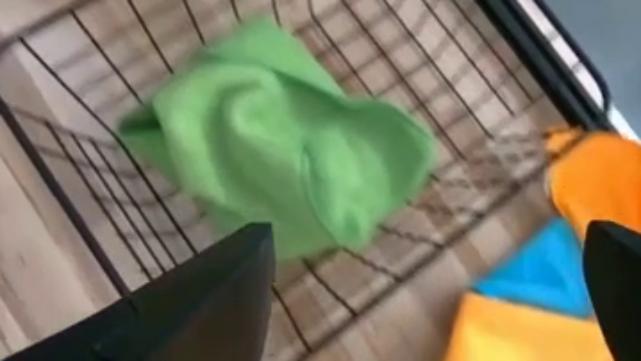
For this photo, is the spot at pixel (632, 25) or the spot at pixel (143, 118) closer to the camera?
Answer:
The spot at pixel (143, 118).
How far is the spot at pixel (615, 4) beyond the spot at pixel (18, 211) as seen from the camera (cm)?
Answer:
Around 104.4 cm.
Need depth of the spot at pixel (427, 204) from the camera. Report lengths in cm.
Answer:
Around 43.2 cm.
